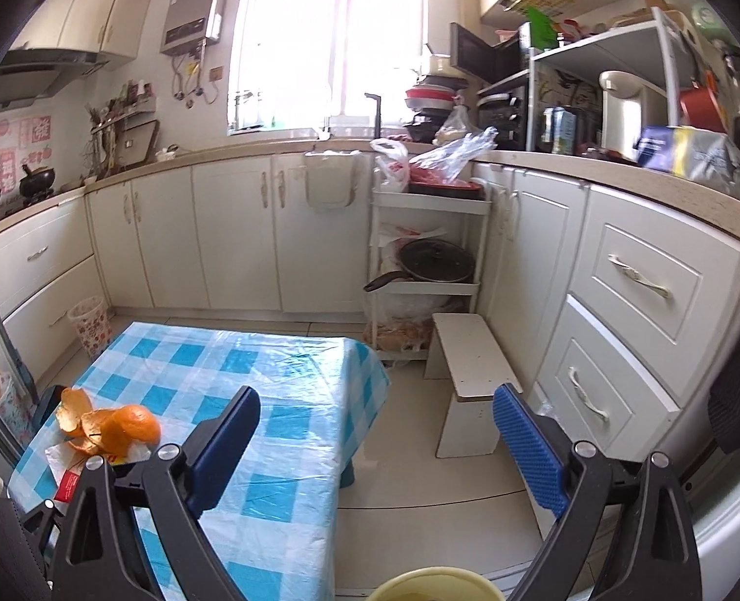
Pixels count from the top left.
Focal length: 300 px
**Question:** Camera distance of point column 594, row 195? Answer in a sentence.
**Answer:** From the lens, point column 594, row 195 is about 393 mm away.

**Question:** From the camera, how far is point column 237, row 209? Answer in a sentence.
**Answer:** Along the camera's viewing axis, point column 237, row 209 is 1071 mm out.

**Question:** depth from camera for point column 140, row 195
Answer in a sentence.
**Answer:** Seen from the camera, point column 140, row 195 lies at a depth of 1009 mm.

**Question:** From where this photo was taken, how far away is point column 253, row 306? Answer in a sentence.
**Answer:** The photo places point column 253, row 306 at a depth of 1266 mm.

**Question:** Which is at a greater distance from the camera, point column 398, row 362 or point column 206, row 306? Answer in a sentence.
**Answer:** Measured from the camera, the farther of point column 398, row 362 and point column 206, row 306 is point column 206, row 306.

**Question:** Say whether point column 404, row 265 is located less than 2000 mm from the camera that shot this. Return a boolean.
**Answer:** True

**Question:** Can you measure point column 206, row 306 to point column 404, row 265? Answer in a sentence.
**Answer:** The 3D distance between point column 206, row 306 and point column 404, row 265 comes to 938 mm.

